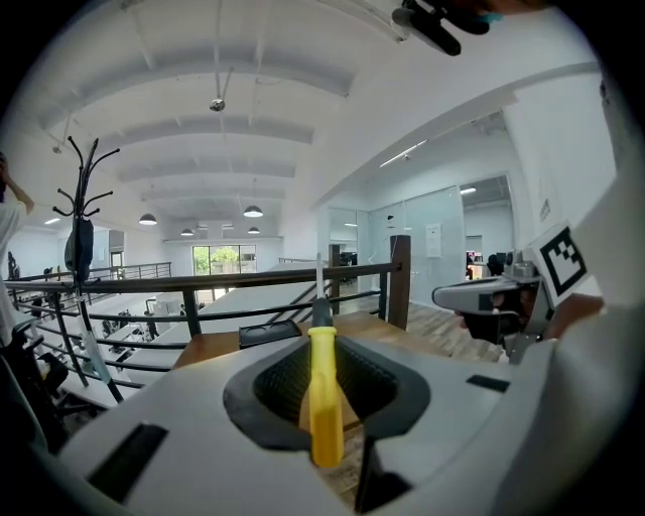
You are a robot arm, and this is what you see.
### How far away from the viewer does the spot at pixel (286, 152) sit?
I'd say 3.39 m.

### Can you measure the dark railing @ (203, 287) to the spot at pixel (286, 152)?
They're about 3.98 m apart.

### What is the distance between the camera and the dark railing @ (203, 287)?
0.69 m from the camera.

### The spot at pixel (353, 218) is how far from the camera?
Close to 4.22 m.

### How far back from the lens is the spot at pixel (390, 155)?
I'd say 1.38 m.

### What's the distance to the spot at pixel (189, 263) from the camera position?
It's 4.69 m away.

